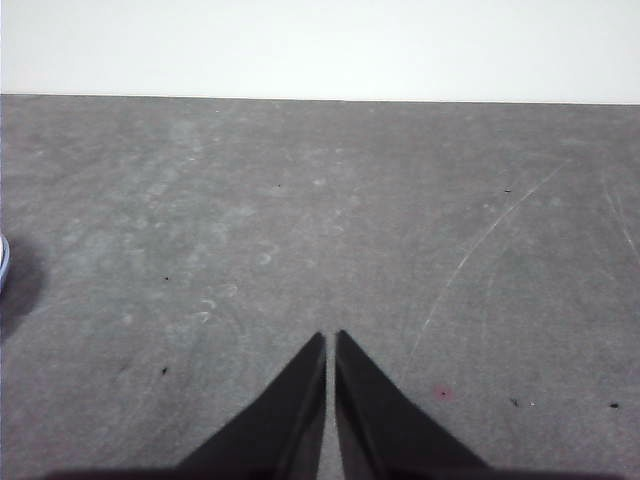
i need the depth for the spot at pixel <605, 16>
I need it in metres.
Maybe 0.613 m.
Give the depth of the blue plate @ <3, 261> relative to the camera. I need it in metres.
I'd say 0.305 m.
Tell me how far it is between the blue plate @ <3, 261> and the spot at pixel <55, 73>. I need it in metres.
About 0.518 m apart.
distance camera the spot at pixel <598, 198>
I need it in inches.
It's roughly 17.3 in from the lens.
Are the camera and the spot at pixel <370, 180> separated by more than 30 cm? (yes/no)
yes
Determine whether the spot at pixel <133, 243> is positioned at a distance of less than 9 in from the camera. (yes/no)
no
